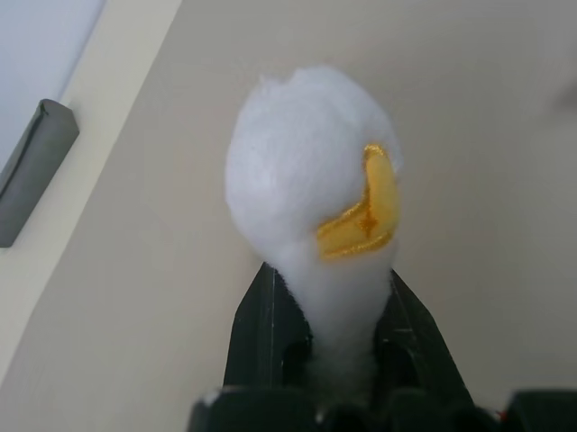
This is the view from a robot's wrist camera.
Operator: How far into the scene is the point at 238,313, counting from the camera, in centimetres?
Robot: 6.4 centimetres
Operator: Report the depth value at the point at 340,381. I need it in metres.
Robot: 0.067 metres
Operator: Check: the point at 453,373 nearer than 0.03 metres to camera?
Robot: no
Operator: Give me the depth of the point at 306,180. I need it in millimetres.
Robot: 61 millimetres
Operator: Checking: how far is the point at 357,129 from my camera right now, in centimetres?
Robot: 6.9 centimetres
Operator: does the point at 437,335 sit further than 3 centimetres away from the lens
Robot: yes
